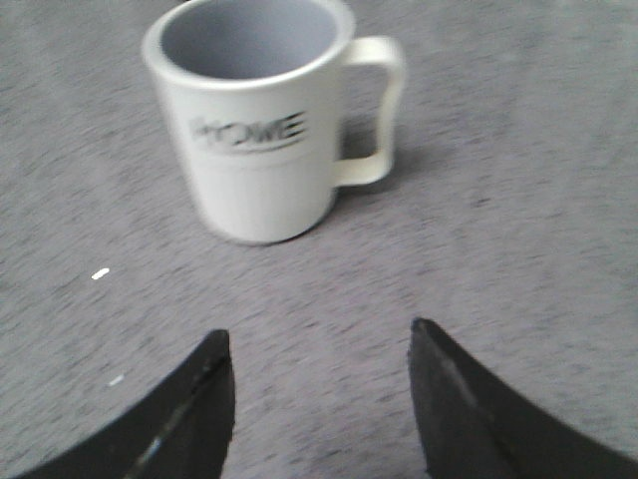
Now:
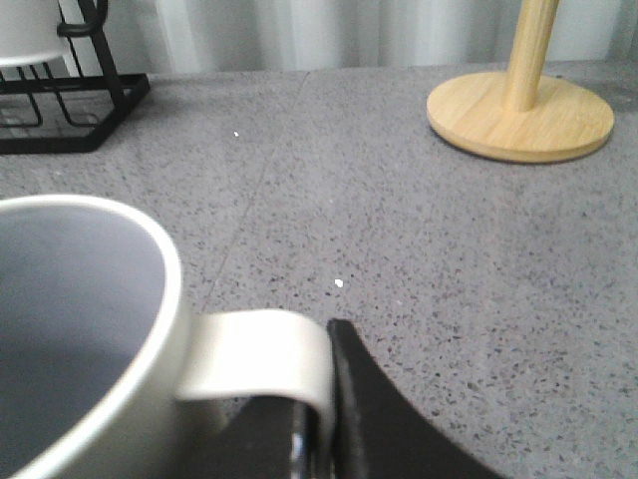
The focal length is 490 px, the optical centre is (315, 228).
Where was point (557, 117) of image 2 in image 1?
out of view
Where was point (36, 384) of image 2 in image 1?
out of view
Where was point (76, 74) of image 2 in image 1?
out of view
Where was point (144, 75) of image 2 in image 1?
out of view
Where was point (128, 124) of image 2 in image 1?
out of view
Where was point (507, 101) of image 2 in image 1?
out of view
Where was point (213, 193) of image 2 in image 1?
out of view
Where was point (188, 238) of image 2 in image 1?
out of view
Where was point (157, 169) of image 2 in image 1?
out of view
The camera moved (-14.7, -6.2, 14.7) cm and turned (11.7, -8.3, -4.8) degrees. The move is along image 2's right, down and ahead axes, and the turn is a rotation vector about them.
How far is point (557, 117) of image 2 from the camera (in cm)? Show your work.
Same point in image 1: out of view, so can't triangulate
Estimated depth ≈ 33.9 cm
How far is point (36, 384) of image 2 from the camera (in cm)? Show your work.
Same point in image 1: out of view, so can't triangulate
Estimated depth ≈ 11.9 cm
